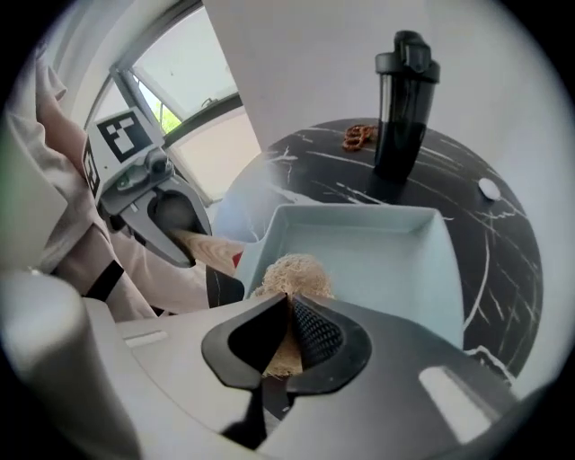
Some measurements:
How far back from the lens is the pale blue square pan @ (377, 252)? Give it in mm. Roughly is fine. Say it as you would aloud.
One hundred thirty-eight millimetres.
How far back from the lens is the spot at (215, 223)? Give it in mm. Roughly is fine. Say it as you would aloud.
Two hundred forty-six millimetres.
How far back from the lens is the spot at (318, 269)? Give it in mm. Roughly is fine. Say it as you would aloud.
One hundred twenty-five millimetres.
